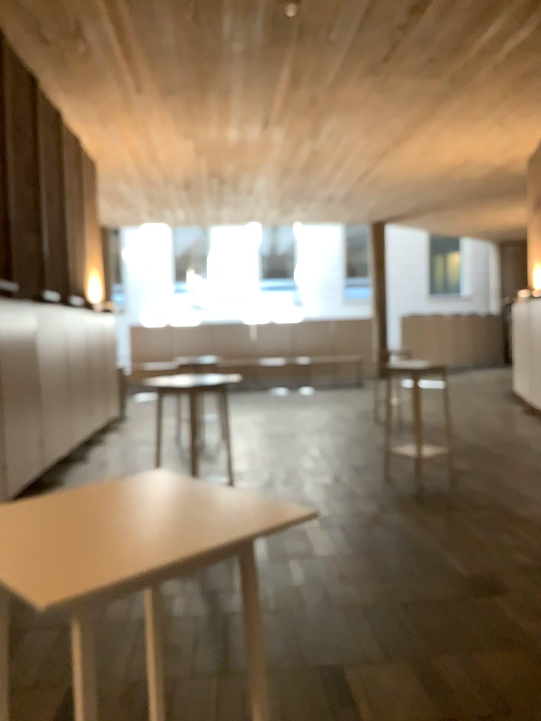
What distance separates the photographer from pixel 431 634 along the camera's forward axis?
305cm

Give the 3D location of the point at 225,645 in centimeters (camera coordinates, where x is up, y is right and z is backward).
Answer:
(-144, -22, -300)

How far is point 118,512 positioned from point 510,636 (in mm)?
2521

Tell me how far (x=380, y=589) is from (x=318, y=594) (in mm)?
372

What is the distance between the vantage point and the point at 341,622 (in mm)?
3195

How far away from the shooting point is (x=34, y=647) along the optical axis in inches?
119

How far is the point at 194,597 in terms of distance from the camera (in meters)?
3.50

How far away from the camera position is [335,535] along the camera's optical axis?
4.44 m

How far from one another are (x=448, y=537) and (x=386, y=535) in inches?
17.2

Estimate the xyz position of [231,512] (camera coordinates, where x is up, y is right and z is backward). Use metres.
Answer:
(-0.33, -0.08, -1.27)

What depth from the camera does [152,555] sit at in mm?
1059

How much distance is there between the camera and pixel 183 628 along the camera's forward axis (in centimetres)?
315

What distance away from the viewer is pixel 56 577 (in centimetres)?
98

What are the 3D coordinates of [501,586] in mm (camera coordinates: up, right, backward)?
(-1368, 1362, -3574)

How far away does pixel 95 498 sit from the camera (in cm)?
138
